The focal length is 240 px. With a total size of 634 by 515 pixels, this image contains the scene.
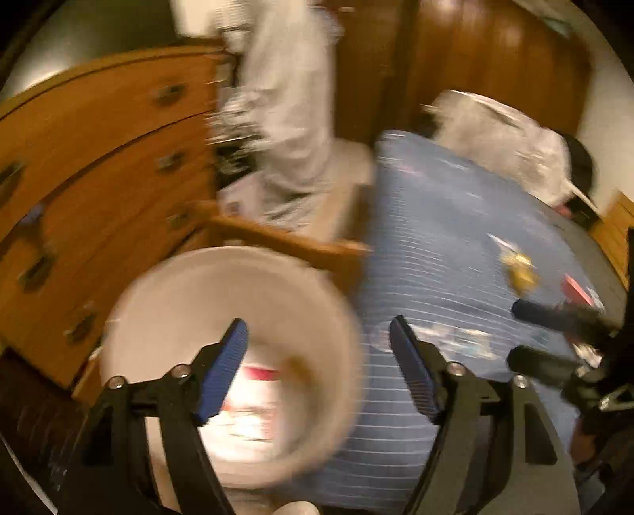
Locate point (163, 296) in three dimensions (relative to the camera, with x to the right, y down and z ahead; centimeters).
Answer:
(-17.2, 3.4, 22.9)

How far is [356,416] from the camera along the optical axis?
18.4 cm

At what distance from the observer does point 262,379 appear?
0.298 meters

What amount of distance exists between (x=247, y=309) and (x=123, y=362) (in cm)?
17.3

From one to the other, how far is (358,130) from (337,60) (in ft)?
2.643

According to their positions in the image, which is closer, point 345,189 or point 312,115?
point 312,115

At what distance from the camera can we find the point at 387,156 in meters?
0.694

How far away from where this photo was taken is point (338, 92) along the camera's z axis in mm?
2005

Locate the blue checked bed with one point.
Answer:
(428, 254)

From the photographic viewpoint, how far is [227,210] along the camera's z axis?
826mm

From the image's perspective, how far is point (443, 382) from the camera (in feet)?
0.224

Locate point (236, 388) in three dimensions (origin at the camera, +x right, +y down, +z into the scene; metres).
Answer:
(-0.110, 0.165, 0.283)

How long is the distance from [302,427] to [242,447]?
0.087 m

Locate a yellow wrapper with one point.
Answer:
(521, 273)

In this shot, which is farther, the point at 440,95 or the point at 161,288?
the point at 440,95

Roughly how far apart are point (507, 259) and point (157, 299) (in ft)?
1.974

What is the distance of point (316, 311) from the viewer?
9.64 inches

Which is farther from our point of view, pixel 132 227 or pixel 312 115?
pixel 312 115

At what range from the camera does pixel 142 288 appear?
0.665ft
